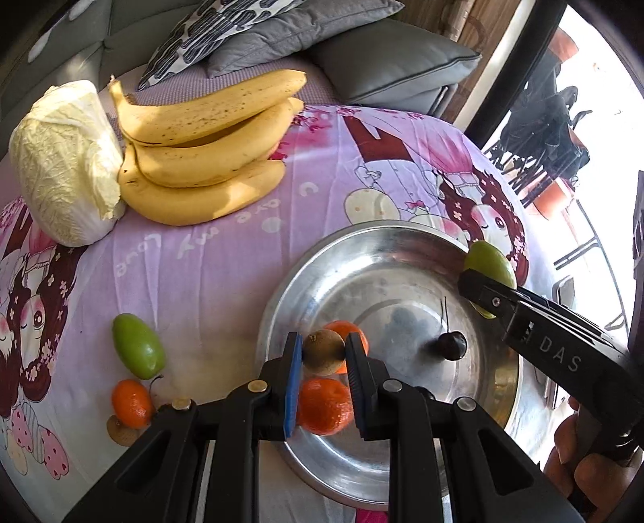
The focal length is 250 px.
Estimate depth: the point at (482, 389). In centimeters, please. Answer in a sentence.
The depth is 17.9 centimetres.
Pick the farther one: the point at (449, 107) or the point at (246, 112). Answer in a sentence.
The point at (449, 107) is further away.
How far do you reckon the point at (482, 389) is from the point at (182, 320) (centimeters)? Tell me briefly.
approx 27.2 centimetres
the depth at the point at (182, 320) (centimeters)? Answer in a sentence.
That's 17.0 centimetres.
Estimate the distance between the camera and the point at (365, 154). In centimeters, please. Answer in a sentence.
It's 28.1 centimetres away.
